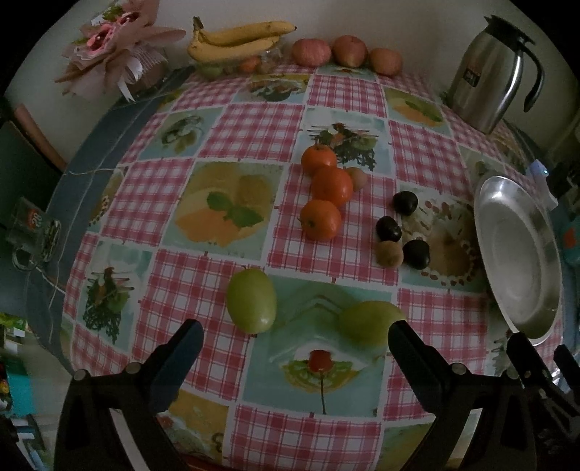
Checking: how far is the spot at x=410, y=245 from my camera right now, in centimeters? 18.4
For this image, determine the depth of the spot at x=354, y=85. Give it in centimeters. 29.9
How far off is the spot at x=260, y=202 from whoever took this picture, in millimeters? 225
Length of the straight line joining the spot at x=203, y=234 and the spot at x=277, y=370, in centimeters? 14.9
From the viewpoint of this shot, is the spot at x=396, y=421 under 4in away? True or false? False.
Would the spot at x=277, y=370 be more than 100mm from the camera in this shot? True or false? True.
